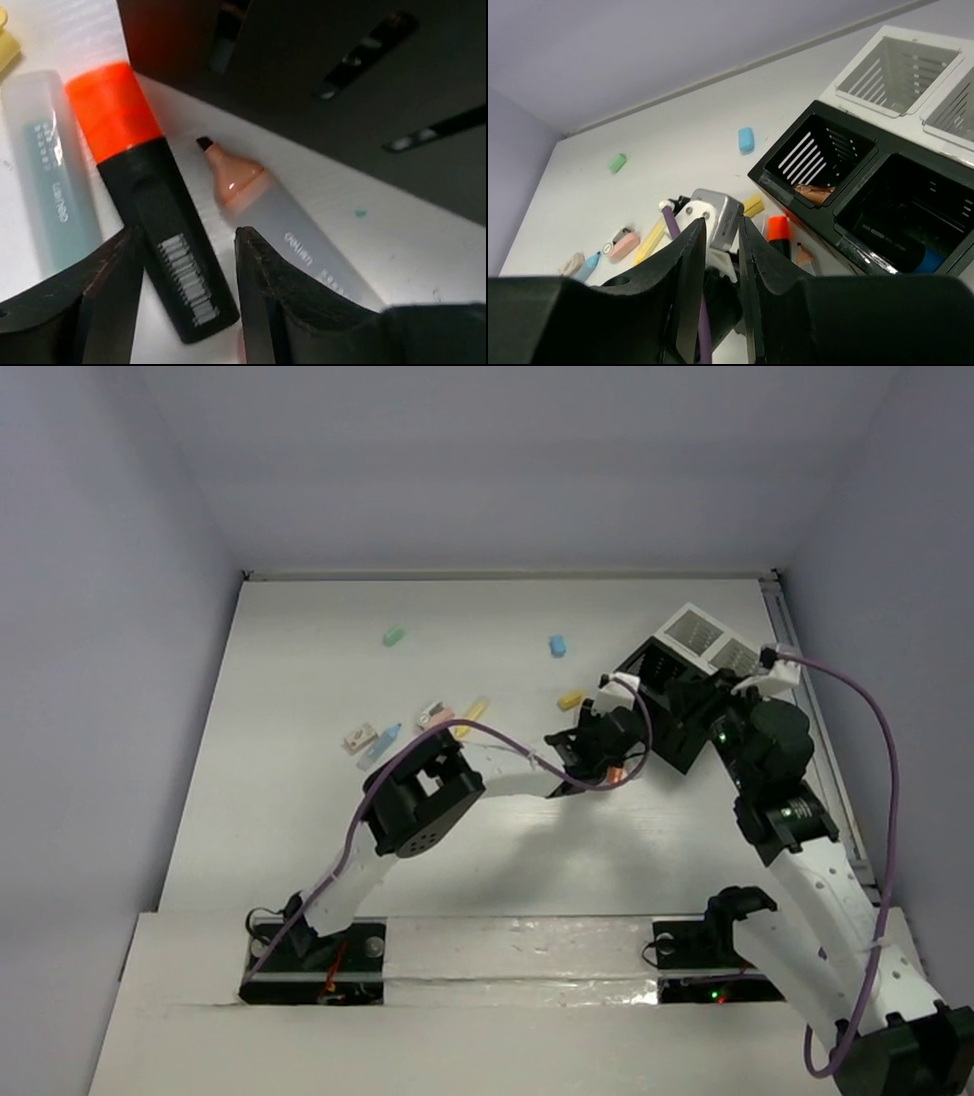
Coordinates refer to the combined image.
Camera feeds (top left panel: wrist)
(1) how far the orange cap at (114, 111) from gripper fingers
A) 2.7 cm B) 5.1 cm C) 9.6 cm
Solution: B) 5.1 cm
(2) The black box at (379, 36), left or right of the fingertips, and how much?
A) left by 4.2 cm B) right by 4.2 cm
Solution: B) right by 4.2 cm
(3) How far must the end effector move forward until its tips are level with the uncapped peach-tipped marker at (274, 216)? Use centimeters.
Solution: 1.1 cm
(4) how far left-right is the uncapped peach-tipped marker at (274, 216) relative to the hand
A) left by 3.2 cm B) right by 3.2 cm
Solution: B) right by 3.2 cm
